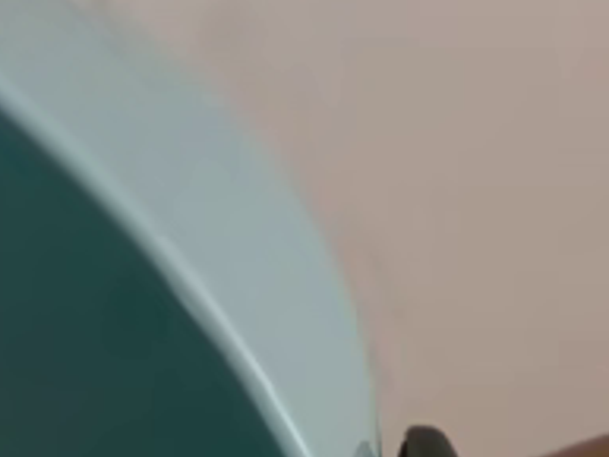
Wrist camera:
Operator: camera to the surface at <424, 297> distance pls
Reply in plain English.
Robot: Roughly 383 millimetres from the viewpoint.
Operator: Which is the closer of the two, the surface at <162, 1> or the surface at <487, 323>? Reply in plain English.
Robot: Looks like the surface at <162, 1>.
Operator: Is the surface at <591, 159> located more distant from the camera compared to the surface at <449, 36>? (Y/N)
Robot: Y
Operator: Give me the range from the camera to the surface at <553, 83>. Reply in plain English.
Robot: Around 302 millimetres.
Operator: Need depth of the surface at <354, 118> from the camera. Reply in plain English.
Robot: It's roughly 299 millimetres from the lens.
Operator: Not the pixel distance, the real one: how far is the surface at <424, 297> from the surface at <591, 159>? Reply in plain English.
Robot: The distance is about 84 millimetres.
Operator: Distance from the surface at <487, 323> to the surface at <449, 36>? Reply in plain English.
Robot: Just about 162 millimetres.
